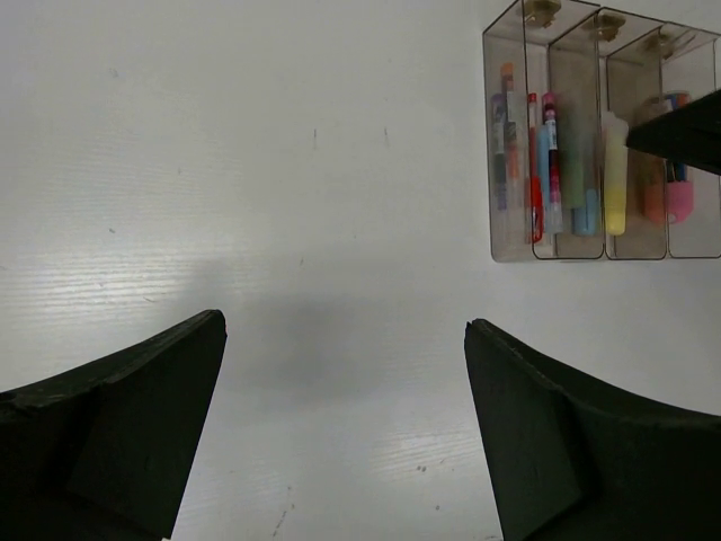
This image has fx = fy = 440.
### Depth to pixel (662, 289), please. [m] Use a full sentence.
Pixel (662, 289) lies at roughly 0.496 metres from the camera.

### Do you think pixel (288, 264) or pixel (535, 514) is closer to the camera? Use a full sentence.
Checking pixel (288, 264) against pixel (535, 514), the one with less depth is pixel (535, 514).

### Would you say pixel (101, 363) is behind pixel (498, 259), depth-wise, from the camera's view? (Y/N)
N

### If I'm looking through this camera, how far away is pixel (245, 365)? [m] Use a full sentence.
The picture puts pixel (245, 365) at a depth of 0.343 metres.

### Estimate the camera's range to pixel (459, 200). [m] Use a full sentence.
As far as I can tell, pixel (459, 200) is 0.410 metres from the camera.

### How far from pixel (101, 363) is pixel (662, 289)? [m] Use a full sentence.
The vector from pixel (662, 289) to pixel (101, 363) has a length of 0.565 metres.

